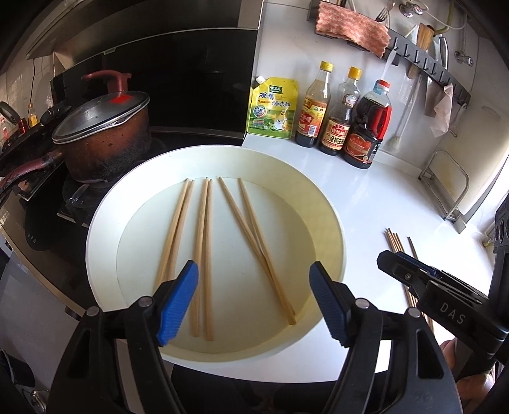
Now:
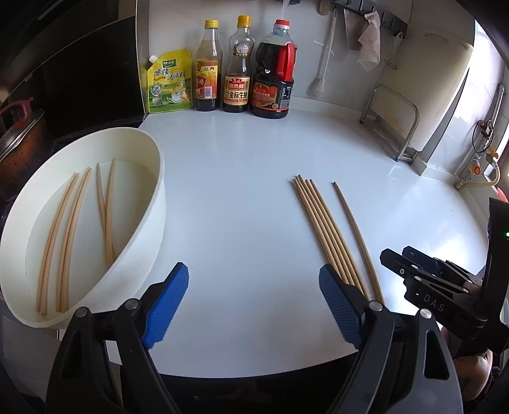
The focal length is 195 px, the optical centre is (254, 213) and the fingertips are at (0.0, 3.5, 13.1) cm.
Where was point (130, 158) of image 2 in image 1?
[262, 184]
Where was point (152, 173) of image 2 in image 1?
[290, 205]
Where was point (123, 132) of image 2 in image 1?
[263, 158]
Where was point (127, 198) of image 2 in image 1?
[271, 225]
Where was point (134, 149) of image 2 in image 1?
[272, 177]
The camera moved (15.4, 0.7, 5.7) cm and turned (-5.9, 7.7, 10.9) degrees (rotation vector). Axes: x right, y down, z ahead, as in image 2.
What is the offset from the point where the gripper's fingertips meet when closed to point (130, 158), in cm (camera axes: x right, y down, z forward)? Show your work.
Match in image 1: (262, 184)
Lens distortion: too large to triangulate
Depth ≈ 25.4 cm
Right of the camera ≈ -19.5 cm
Down from the camera ≈ -8.7 cm
Offset = (right, down, depth) - fingertips = (-19.5, -8.7, 25.4) - (0.0, 3.5, 13.1) = (-19.5, -12.2, 12.3) cm
Between the fingers? no
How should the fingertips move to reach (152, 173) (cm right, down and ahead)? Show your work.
Match in image 1: (290, 205)
Lens distortion: too large to triangulate
Depth ≈ 24.6 cm
Right of the camera ≈ -14.5 cm
Down from the camera ≈ -5.8 cm
Offset = (right, down, depth) - fingertips = (-14.5, -5.8, 24.6) - (0.0, 3.5, 13.1) = (-14.5, -9.3, 11.5) cm
Between the fingers? no
